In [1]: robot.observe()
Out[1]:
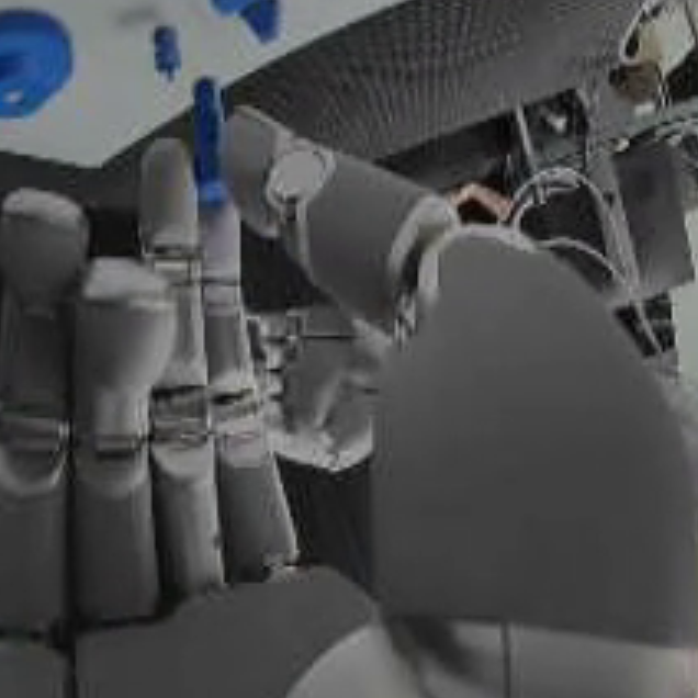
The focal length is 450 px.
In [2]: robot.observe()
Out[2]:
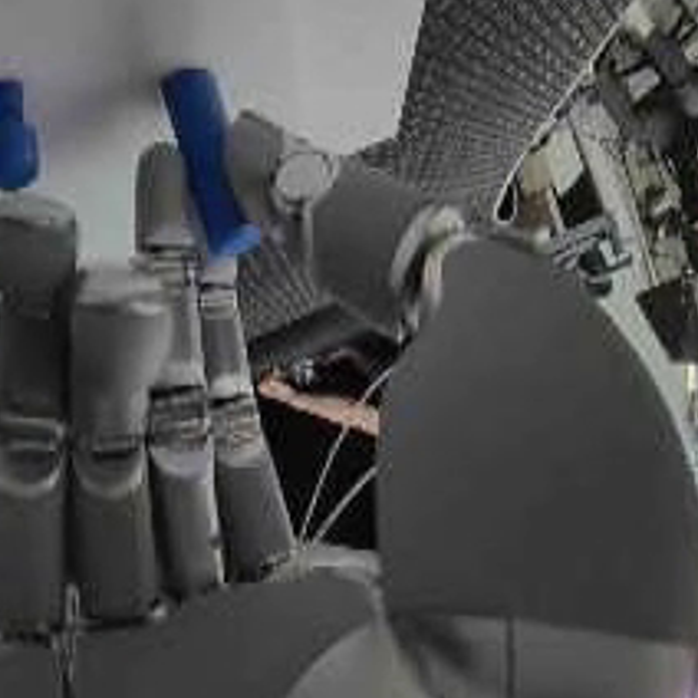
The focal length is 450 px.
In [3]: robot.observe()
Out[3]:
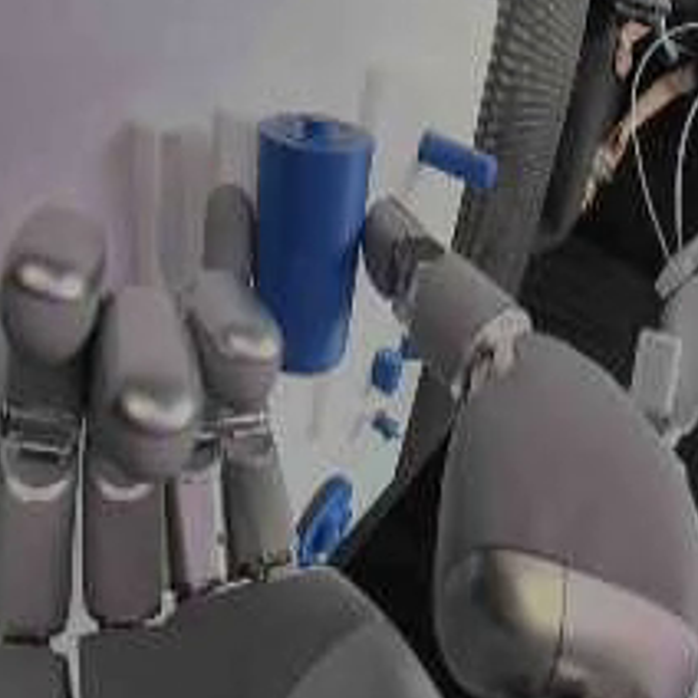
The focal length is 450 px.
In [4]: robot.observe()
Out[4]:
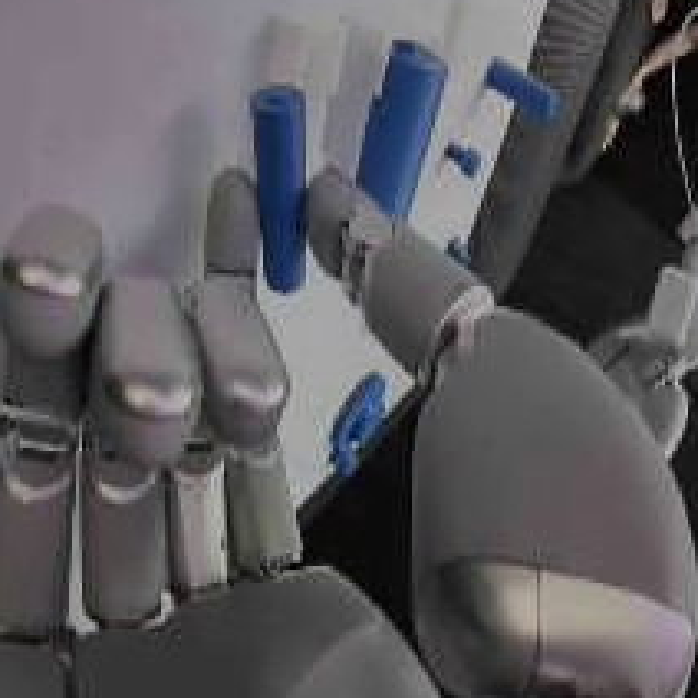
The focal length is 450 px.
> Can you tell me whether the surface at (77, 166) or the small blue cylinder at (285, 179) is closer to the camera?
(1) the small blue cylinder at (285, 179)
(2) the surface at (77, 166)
2
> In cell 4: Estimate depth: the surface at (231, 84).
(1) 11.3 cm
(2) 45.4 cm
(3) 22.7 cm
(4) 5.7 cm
1
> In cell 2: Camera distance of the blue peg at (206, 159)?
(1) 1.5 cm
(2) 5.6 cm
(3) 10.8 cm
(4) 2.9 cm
3
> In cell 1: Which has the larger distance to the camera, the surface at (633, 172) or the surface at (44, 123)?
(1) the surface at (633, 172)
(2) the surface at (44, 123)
1
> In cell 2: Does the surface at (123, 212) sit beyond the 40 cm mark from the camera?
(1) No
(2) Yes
1
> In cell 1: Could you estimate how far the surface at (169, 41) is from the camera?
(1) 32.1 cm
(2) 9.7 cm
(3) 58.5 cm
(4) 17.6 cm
4
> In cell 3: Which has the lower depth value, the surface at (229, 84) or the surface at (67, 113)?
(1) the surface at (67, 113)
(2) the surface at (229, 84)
1
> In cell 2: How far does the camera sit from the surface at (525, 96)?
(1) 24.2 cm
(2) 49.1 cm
1
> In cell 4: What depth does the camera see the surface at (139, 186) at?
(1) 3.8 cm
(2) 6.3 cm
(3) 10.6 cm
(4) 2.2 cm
3
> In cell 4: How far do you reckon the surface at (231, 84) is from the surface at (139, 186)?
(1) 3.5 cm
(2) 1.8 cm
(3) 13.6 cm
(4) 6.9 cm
1
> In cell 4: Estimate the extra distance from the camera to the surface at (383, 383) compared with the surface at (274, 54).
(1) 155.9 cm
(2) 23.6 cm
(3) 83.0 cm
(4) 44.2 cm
2
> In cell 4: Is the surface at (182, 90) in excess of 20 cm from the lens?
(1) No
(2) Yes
1
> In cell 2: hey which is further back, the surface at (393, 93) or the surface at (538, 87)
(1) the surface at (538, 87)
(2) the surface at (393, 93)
1
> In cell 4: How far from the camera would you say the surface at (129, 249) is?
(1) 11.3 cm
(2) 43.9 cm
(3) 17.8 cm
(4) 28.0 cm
1
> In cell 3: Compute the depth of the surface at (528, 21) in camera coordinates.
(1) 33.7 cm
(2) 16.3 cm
1
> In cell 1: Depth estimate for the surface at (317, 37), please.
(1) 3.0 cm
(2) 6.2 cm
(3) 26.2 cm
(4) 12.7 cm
3
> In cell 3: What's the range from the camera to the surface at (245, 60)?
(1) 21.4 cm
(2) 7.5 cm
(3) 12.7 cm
3
